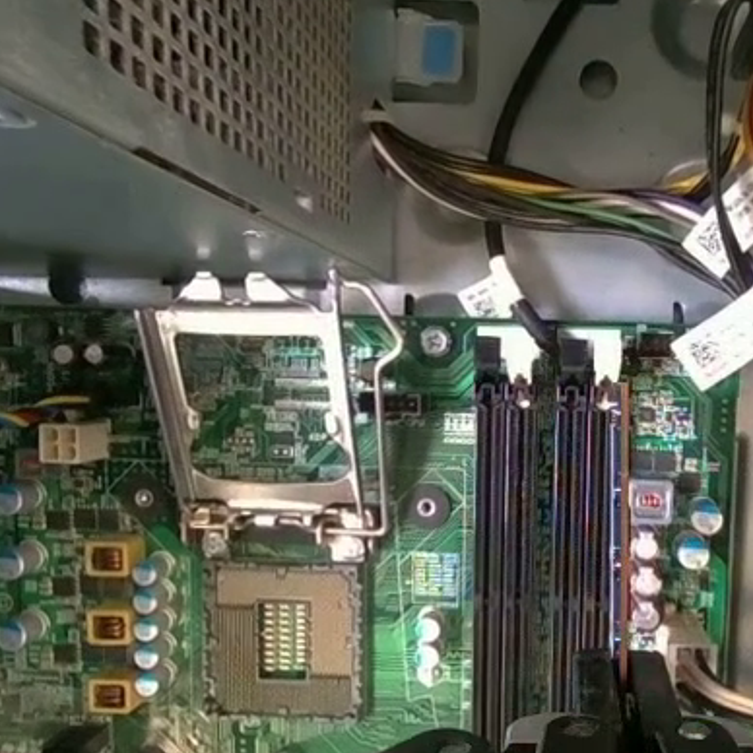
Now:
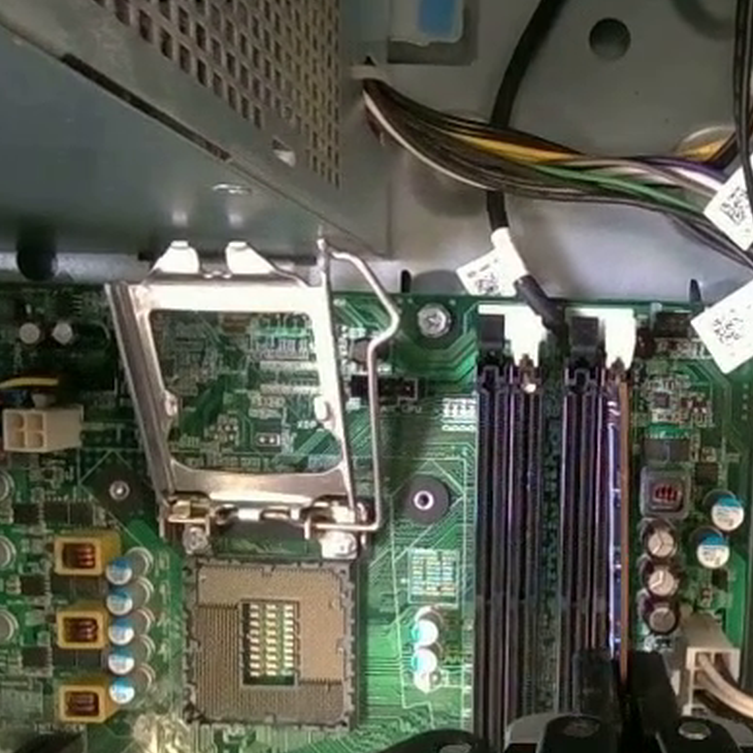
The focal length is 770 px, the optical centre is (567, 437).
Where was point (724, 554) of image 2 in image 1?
[705, 556]
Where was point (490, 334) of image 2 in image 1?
[487, 355]
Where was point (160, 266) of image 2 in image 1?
[185, 295]
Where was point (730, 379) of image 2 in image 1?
[710, 395]
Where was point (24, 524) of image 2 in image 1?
[56, 530]
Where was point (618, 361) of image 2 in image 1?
[605, 379]
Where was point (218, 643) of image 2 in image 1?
[235, 640]
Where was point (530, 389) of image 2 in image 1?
[525, 404]
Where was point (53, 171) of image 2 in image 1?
[102, 221]
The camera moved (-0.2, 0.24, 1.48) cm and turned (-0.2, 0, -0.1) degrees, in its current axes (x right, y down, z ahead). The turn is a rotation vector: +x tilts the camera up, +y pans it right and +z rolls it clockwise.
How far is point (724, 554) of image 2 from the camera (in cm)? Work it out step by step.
Match in image 1: (705, 556)
Lens distortion: small
With the camera's turn undone = (705, 556) rotated by (0.2, 0, 0.1) degrees = (705, 553)
Parallax in x = 705 - 724 = -19 px
Pixels from centre = 705 - 567 = 138 px
Depth = (focal length × move right - pixels from centre × move ahead) / parallax = (770 × (-0.2) - 138 × 1.48) / (-19) = (-154 - 204.24) / (-19) = -358.24 / (-19) = 18.9 cm
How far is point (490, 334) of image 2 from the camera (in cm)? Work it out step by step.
Match in image 1: (487, 355)
Lens distortion: small
With the camera's turn undone = (487, 355) rotated by (0.2, 0, 0.1) degrees = (487, 352)
Parallax in y = 352 - 334 = 18 px
Pixels from centre = 352 - 437 = -85 px
Depth = (focal length × move down - pixels from centre × move ahead) / parallax = (770 × 0.24 - (-85) × 1.48) / 18 = (184.8 - (-125.8)) / 18 = 310.6 / 18 = 17.3 cm
